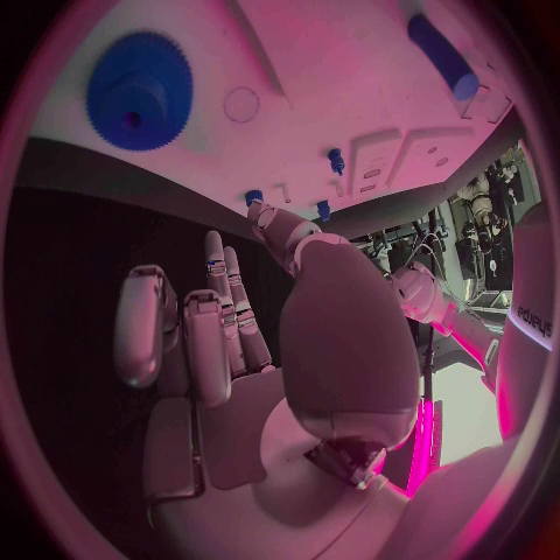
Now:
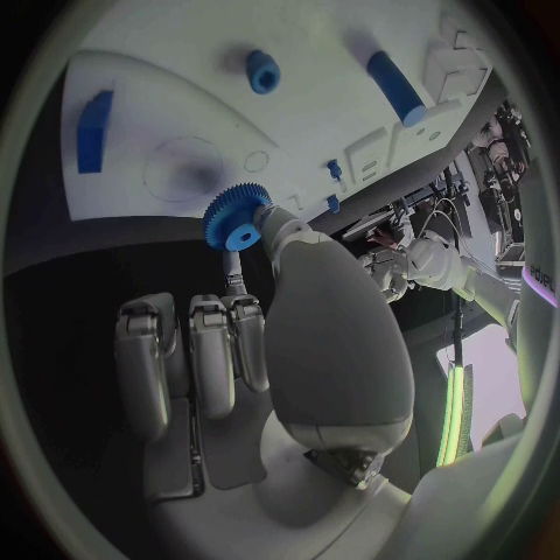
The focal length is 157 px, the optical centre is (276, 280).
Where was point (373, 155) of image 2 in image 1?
[380, 160]
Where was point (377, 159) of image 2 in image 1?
[382, 167]
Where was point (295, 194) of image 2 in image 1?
[284, 182]
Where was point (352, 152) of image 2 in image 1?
[360, 146]
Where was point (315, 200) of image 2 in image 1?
[305, 200]
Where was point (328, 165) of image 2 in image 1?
[329, 153]
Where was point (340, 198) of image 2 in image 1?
[331, 208]
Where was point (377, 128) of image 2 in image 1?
[392, 127]
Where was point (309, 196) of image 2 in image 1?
[299, 193]
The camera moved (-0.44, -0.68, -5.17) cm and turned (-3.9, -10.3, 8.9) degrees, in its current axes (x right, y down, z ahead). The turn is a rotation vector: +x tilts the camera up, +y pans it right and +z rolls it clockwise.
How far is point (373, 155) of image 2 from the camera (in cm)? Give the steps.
Same point in image 1: (380, 160)
Lens distortion: too large to triangulate
Estimated depth ~ 15.9 cm
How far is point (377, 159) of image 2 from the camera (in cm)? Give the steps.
Same point in image 1: (382, 167)
Lens distortion: too large to triangulate
Estimated depth ~ 16.9 cm
